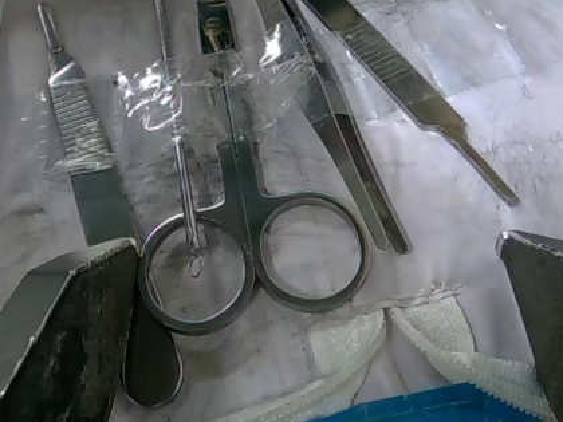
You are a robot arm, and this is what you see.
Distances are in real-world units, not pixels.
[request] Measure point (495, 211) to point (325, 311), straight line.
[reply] 0.041 m
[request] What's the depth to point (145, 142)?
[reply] 0.124 m
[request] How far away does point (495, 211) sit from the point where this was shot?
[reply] 0.108 m
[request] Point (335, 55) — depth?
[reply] 0.139 m
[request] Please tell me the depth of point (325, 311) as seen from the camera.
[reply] 0.099 m
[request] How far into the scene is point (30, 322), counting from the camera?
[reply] 0.063 m
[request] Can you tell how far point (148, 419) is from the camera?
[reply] 0.089 m
